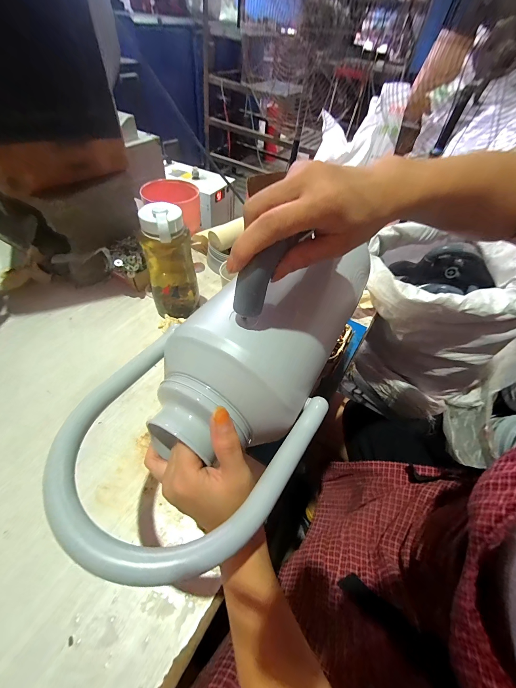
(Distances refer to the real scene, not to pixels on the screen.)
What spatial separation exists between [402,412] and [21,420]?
0.816 m

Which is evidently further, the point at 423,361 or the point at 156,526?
the point at 423,361

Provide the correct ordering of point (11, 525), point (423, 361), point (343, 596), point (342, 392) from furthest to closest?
point (342, 392) > point (423, 361) > point (343, 596) > point (11, 525)

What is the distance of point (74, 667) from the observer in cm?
26.6

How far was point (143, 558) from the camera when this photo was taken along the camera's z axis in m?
0.170

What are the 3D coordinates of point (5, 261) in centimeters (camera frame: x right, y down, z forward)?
(-61.4, -20.1, 66.2)

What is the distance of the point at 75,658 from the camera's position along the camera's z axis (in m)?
0.269

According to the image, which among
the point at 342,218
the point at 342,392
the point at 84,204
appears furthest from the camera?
the point at 342,392

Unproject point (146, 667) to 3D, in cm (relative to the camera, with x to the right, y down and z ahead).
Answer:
(-11.1, 32.1, 27.1)

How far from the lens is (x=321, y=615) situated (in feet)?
1.239

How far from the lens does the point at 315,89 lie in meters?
1.337

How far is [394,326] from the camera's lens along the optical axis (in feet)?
1.966

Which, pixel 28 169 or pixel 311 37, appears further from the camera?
pixel 311 37

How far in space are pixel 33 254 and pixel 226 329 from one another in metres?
0.629

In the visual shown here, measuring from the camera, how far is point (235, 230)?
61.3 cm

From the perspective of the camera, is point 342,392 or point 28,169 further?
point 342,392

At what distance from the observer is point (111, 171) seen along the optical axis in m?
0.542

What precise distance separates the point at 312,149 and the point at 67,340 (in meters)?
2.370

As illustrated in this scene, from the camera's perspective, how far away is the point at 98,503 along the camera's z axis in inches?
13.86

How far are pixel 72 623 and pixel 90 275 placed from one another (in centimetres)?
59.3

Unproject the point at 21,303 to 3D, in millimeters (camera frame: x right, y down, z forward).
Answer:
(-497, -85, 573)

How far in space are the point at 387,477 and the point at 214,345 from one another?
48.1cm

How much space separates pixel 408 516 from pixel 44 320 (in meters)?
0.758
